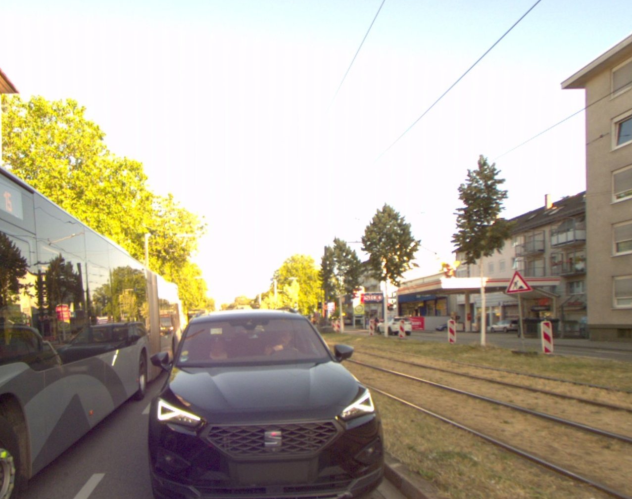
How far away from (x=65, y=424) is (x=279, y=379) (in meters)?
2.22

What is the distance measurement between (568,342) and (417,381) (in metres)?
19.8

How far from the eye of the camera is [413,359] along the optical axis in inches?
689

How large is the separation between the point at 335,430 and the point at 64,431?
281 cm

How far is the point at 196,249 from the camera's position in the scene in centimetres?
4787

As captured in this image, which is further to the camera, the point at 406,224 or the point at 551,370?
the point at 406,224

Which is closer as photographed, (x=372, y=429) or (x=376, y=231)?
(x=372, y=429)

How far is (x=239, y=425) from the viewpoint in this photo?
293 centimetres

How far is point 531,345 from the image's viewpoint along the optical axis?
86.6ft

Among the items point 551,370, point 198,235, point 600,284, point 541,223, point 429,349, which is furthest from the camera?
point 541,223

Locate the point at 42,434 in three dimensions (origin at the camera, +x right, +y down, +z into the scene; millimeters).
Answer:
(-2426, 1615, 3385)

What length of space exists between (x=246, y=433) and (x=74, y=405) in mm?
2544

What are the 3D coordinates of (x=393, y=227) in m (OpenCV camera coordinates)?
(3.97, -1.06, 28.28)

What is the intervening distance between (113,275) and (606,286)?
27698 millimetres

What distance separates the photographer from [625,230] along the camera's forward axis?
2718cm

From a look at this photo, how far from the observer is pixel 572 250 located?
52.6m

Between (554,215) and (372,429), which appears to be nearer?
(372,429)

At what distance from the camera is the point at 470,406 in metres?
8.42

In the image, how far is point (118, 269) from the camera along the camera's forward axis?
22.6ft

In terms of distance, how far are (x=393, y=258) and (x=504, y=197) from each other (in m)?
9.19

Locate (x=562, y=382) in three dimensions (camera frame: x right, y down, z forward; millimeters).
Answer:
(5542, 3208, 11757)

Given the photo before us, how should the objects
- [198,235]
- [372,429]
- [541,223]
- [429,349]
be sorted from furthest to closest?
[541,223] > [198,235] > [429,349] > [372,429]

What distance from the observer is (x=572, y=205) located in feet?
185
